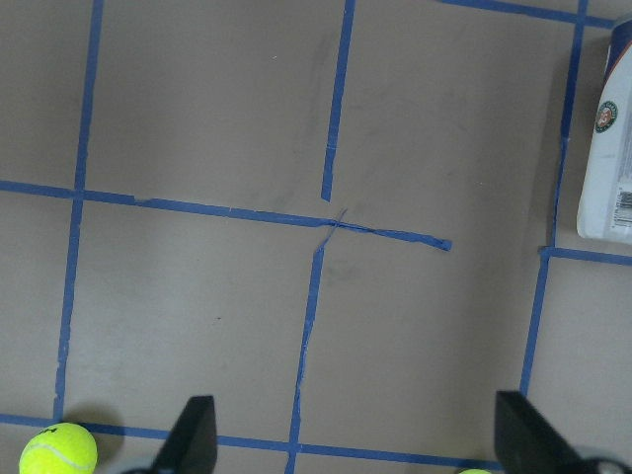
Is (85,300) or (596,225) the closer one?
(596,225)

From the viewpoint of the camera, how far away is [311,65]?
454 millimetres

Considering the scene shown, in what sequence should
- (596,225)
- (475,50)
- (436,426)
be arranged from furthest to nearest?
(436,426) → (475,50) → (596,225)

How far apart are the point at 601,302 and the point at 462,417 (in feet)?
0.634

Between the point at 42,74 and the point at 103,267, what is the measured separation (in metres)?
0.195

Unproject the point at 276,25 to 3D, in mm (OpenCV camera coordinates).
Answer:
(-39, -209, 449)

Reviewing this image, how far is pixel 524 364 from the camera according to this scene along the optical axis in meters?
0.492

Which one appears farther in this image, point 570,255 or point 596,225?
point 570,255

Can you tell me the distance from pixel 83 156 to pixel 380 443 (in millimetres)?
425

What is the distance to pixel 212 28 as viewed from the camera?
447mm

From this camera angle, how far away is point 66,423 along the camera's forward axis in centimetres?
47.0

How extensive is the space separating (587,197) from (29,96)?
0.548 metres

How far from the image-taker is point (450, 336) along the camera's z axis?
48.5 centimetres

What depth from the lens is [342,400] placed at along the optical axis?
0.484 meters

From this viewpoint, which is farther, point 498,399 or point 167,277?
point 167,277

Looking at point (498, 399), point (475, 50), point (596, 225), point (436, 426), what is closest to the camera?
point (498, 399)

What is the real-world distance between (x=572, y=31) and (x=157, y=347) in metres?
0.532

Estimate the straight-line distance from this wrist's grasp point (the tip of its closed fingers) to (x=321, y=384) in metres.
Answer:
0.335

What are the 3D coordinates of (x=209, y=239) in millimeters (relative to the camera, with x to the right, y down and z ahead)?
(-108, 1, 464)

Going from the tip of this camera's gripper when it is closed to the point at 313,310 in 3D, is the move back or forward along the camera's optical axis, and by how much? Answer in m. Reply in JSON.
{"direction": "forward", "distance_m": 0.315}

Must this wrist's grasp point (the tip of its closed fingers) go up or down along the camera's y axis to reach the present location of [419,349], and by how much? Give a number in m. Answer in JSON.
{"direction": "down", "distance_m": 0.059}

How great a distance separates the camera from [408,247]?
474 millimetres

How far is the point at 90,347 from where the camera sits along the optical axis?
0.467 m

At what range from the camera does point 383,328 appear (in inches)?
18.90

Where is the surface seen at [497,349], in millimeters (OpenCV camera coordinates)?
(192, 118, 488)

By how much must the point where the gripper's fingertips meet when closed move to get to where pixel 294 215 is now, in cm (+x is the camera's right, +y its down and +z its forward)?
(-3.5, -8.1, 30.5)

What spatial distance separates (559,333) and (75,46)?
1.879 feet
